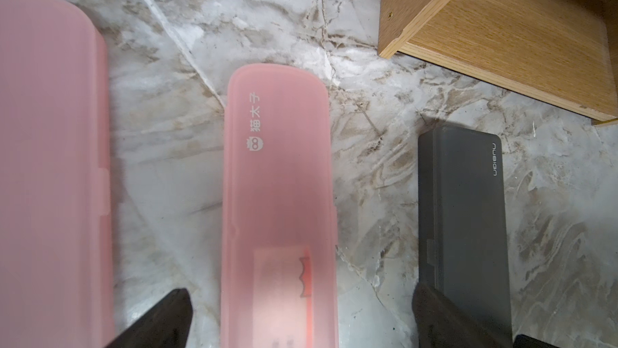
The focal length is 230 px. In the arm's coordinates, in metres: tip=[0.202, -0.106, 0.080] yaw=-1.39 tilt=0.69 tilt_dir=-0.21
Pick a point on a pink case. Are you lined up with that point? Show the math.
Pink case: at (279, 317)
Where the gripper would land if lowered vertically: (276, 265)
Offset right in the image ≈ 0.003 m
Offset up in the image ≈ -0.029 m
Image right, in the arm's axes = (cos(yaw), sin(yaw)) = (cos(-1.39), sin(-1.39)) = (0.180, -0.984)
Image up, in the arm's axes = (-sin(yaw), cos(yaw)) = (0.984, 0.180)
Move = offset right × image right + offset up × image up = 0.003 × (0.180, -0.984) + (-0.029) × (0.984, 0.180) = (-0.028, -0.008) m
New position = tip + move = (0.202, -0.106) + (-0.028, -0.008) = (0.174, -0.114) m
Distance to move = √((-0.028)² + (-0.008)²) = 0.029 m
Lined up (within 0.02 m)? 0.029 ≥ 0.02, so no
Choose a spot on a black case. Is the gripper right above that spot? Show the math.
Black case: at (462, 240)
Where the gripper would land if lowered vertically: (276, 265)
Offset right in the image ≈ 0.146 m
Offset up in the image ≈ 0.010 m
Image right, in the arm's axes = (cos(yaw), sin(yaw)) = (cos(-1.39), sin(-1.39)) = (0.180, -0.984)
Image up, in the arm's axes = (-sin(yaw), cos(yaw)) = (0.984, 0.180)
Move = offset right × image right + offset up × image up = 0.146 × (0.180, -0.984) + 0.010 × (0.984, 0.180) = (0.036, -0.142) m
New position = tip + move = (0.202, -0.106) + (0.036, -0.142) = (0.238, -0.248) m
Distance to move = √(0.036² + (-0.142)²) = 0.146 m
Lined up (within 0.02 m)? 0.146 ≥ 0.02, so no
